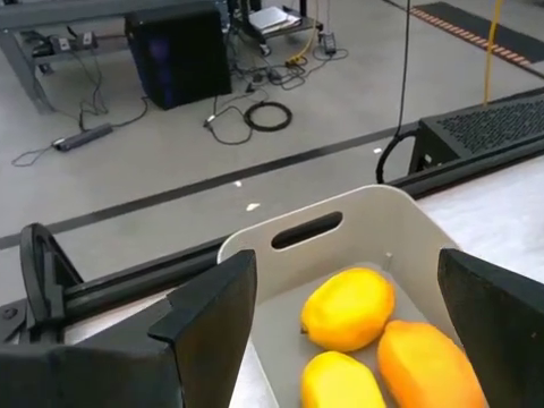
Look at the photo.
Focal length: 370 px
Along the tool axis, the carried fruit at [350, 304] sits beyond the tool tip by 11.0 cm.
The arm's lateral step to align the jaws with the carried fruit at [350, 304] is 1.5 cm to the right.
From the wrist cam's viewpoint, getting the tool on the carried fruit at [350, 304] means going down.
